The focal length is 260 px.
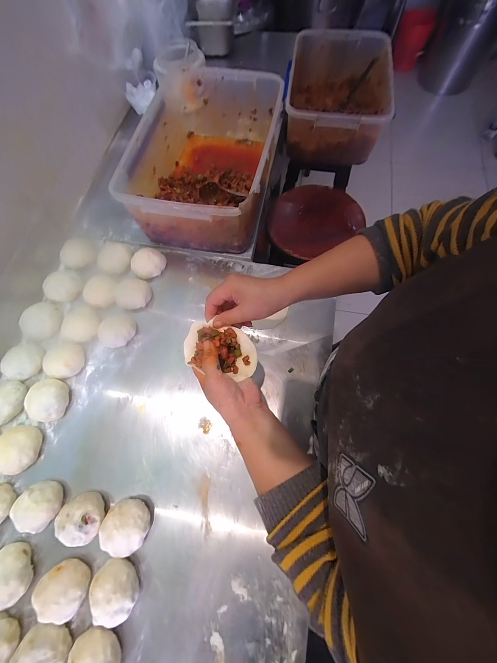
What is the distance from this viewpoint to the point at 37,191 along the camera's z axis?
64.7 cm

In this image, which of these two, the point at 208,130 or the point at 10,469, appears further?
the point at 208,130

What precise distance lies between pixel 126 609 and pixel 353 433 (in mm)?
454

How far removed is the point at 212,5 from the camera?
2.976ft

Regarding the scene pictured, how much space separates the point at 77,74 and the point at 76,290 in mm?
535

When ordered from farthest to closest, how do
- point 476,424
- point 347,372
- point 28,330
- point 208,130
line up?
point 208,130
point 28,330
point 347,372
point 476,424

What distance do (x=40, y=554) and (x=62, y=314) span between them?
0.457m

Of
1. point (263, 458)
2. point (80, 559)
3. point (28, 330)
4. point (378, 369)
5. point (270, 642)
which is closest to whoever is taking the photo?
point (378, 369)

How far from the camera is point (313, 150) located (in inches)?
31.91

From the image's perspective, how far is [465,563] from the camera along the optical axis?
11.9 cm

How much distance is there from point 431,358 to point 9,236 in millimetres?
891

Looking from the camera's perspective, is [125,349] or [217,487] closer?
[217,487]

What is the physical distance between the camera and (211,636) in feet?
1.287

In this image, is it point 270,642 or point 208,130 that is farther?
point 208,130

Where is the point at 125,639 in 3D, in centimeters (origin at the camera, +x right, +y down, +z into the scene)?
(-18.8, 47.0, 39.0)

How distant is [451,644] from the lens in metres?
0.109

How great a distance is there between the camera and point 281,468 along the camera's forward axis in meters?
0.287

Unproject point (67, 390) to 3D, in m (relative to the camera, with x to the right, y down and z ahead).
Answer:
(-0.365, 0.118, 0.515)

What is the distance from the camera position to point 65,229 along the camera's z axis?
27.40 inches

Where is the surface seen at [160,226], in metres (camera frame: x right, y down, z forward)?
(-0.195, -0.233, 0.566)

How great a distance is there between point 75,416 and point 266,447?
42.8cm

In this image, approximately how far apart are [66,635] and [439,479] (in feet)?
1.920

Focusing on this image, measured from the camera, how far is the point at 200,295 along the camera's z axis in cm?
60.0
